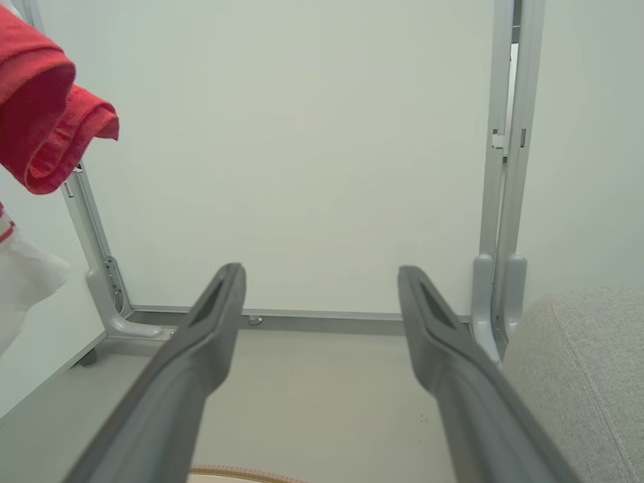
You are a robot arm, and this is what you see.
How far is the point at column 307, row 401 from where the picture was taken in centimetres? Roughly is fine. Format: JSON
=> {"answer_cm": 80}
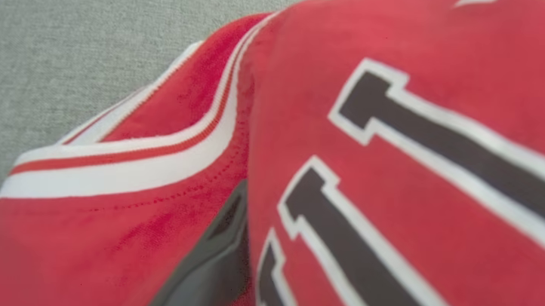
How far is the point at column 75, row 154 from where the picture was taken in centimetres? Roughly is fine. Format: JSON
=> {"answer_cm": 13}
